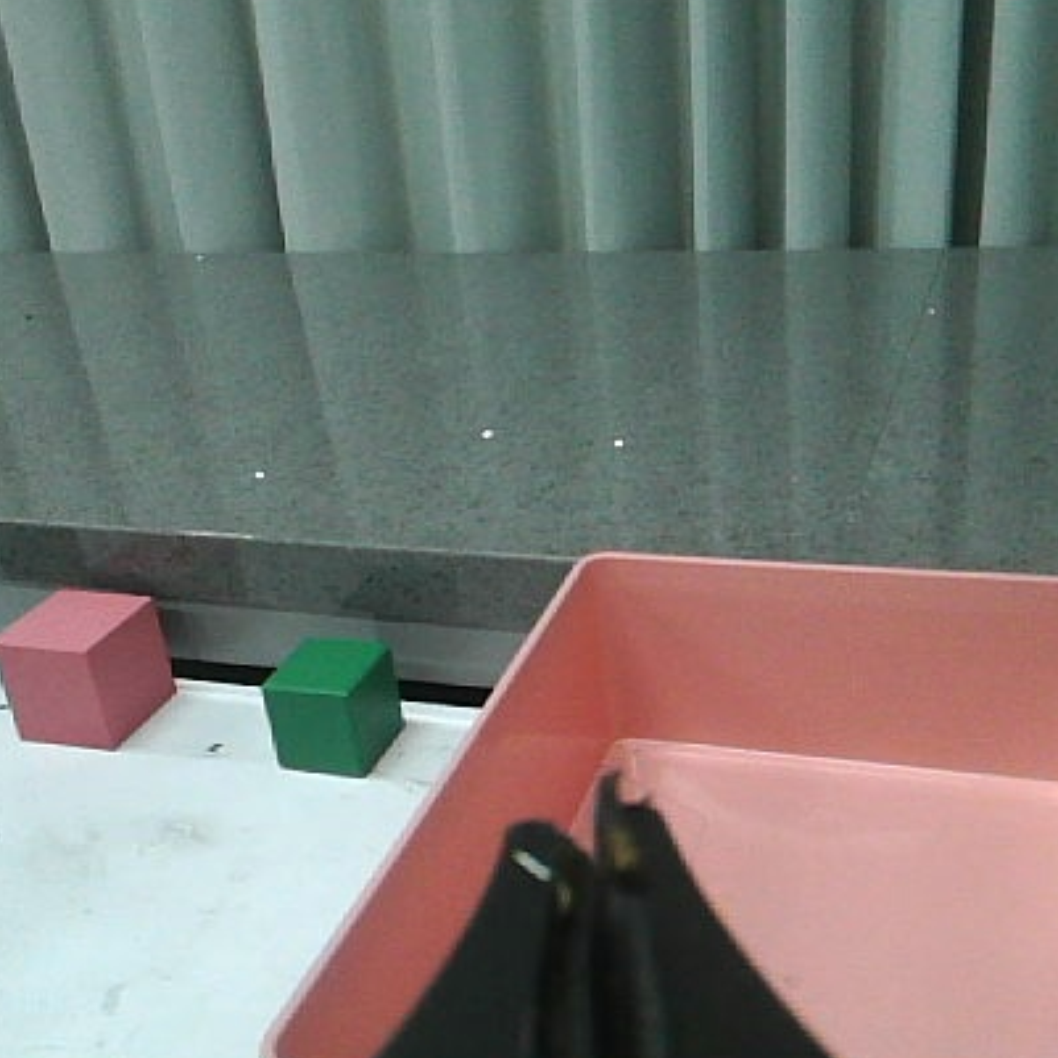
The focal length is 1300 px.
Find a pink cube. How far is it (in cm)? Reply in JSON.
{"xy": [83, 663], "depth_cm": 66.2}
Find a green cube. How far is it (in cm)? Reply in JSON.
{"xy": [336, 708], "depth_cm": 62.5}
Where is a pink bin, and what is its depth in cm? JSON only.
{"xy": [893, 761], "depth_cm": 60.5}
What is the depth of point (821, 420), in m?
0.774
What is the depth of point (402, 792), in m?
0.630
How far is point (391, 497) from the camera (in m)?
0.720
